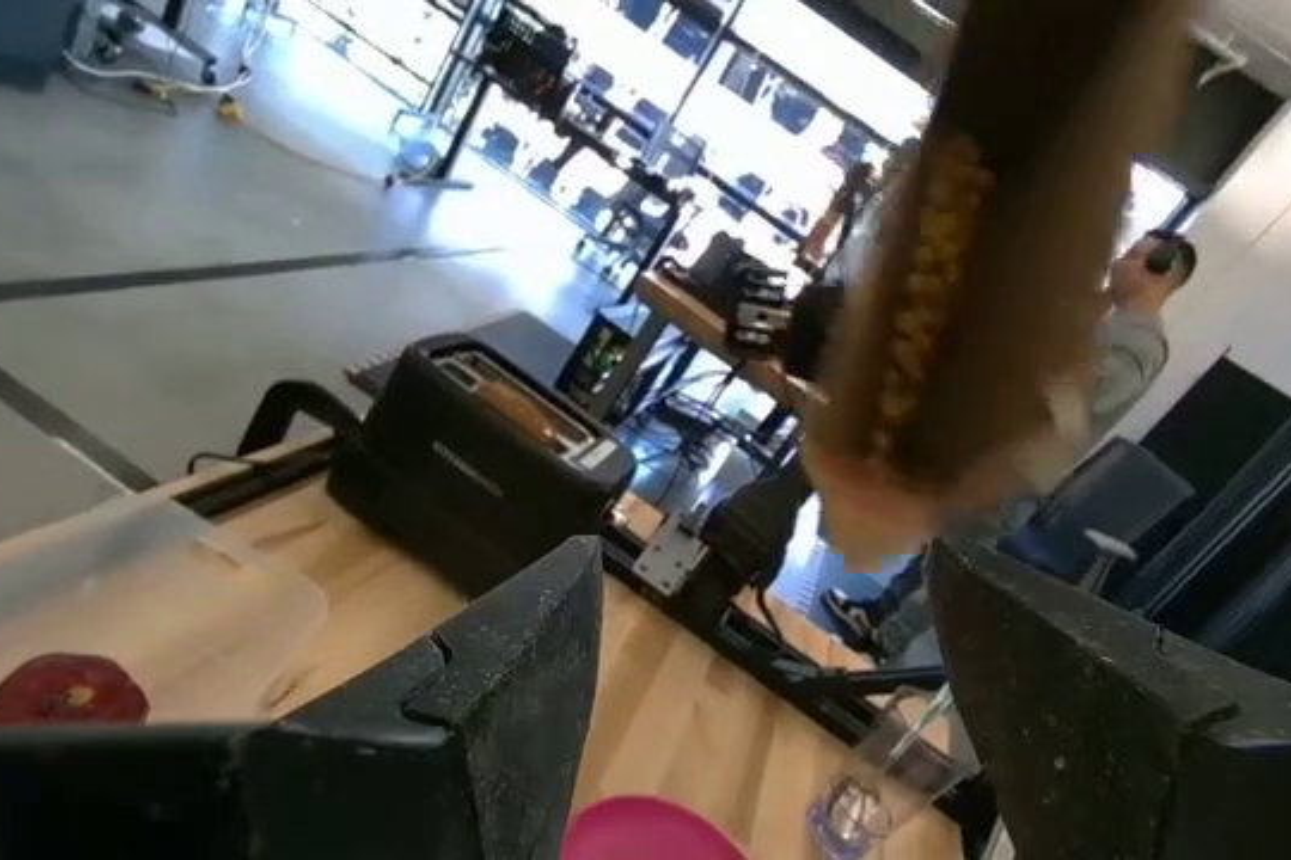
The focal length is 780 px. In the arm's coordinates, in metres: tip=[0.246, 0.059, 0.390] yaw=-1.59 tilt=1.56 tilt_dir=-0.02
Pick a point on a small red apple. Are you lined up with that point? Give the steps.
Small red apple: at (60, 693)
Where the gripper would land if lowered straight down: below the image
Offset right in the image ≈ -0.156 m
Offset up in the image ≈ 0.187 m
Image right, in the arm's axes = (cos(yaw), sin(yaw)) = (cos(-1.59), sin(-1.59)) = (-0.019, -1.000)
Image up, in the arm's axes = (-sin(yaw), cos(yaw)) = (1.000, -0.019)
Move = offset right * image right + offset up * image up = -0.156 * (-0.019, -1.000) + 0.187 * (1.000, -0.019) = (0.190, 0.152) m
Goal = tip + move = (0.246, 0.059) + (0.190, 0.152) = (0.436, 0.211) m
Length of the move = sqrt(0.190^2 + 0.152^2) = 0.243 m
Lined up (within 0.02 m)? 0.243 >= 0.02, so no
